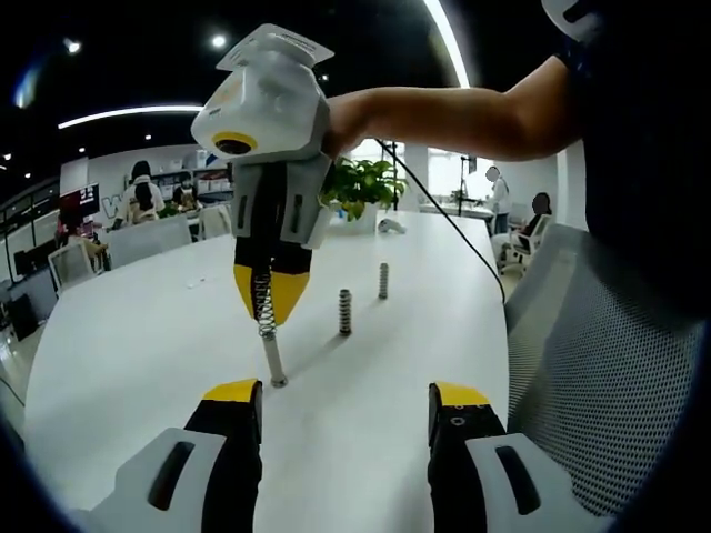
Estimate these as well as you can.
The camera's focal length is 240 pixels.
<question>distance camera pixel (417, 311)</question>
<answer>339 millimetres</answer>
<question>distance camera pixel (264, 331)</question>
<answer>179 millimetres</answer>
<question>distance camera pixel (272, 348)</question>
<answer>186 millimetres</answer>
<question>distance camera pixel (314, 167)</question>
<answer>144 millimetres</answer>
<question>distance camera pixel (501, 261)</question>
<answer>2889 millimetres</answer>
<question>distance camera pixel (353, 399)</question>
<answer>190 millimetres</answer>
